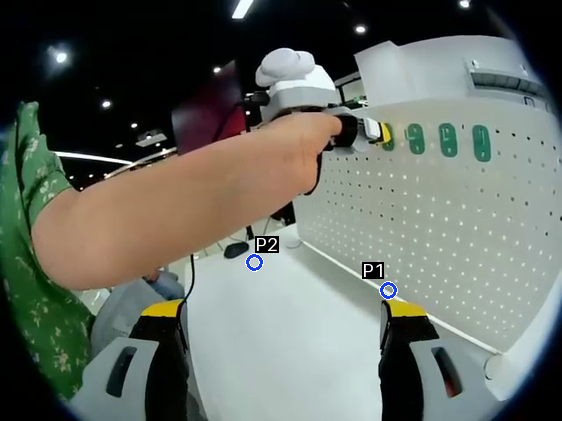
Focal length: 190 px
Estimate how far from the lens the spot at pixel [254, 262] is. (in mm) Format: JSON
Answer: {"result_mm": 587}
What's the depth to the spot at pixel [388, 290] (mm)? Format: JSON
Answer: {"result_mm": 336}
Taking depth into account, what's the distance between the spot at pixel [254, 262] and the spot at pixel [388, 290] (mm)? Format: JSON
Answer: {"result_mm": 408}
